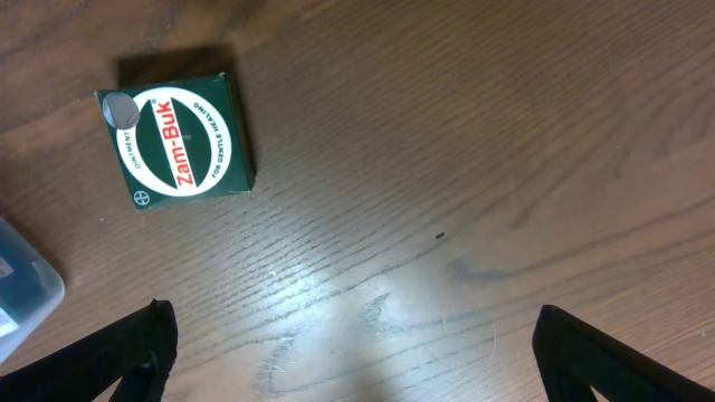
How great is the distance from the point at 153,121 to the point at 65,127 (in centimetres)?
6.4

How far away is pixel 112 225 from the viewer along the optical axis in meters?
0.219

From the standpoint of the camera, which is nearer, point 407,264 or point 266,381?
point 407,264

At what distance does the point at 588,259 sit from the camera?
272 mm

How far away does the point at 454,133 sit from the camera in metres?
0.226

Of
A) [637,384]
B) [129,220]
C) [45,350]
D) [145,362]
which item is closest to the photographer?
[637,384]

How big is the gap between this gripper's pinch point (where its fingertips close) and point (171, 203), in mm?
141

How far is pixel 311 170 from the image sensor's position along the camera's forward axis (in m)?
0.223

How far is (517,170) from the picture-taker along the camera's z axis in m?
0.240

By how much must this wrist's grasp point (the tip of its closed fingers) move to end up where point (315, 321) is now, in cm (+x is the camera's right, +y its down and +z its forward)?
(-2.7, 5.3, 16.5)

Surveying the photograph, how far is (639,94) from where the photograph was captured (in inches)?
9.15

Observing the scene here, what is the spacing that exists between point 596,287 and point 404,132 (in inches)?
7.99

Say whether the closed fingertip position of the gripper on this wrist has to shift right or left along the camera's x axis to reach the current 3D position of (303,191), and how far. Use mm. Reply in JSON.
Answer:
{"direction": "left", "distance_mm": 31}

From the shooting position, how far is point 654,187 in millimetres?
257

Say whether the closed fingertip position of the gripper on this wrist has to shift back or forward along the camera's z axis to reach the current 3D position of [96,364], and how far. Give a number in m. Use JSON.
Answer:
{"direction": "back", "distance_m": 0.028}

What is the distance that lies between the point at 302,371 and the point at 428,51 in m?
0.240

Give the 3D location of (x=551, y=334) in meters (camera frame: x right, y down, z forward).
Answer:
(0.048, 0.033, 0.088)

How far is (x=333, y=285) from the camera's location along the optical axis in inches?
9.93

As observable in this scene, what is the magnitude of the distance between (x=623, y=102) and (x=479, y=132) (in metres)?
0.098

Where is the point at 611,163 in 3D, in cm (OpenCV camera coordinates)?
(17.7, -2.5, 24.7)

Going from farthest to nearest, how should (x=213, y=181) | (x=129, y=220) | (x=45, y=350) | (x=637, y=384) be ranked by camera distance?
(x=45, y=350) → (x=129, y=220) → (x=213, y=181) → (x=637, y=384)

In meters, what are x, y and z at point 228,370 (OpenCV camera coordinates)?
(-0.093, 0.126, 0.266)

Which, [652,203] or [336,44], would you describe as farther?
[652,203]

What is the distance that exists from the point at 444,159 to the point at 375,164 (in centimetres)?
4.4

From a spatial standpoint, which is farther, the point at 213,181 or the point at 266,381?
the point at 266,381

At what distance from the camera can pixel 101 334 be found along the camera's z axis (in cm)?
7.2

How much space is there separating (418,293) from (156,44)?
0.225 meters
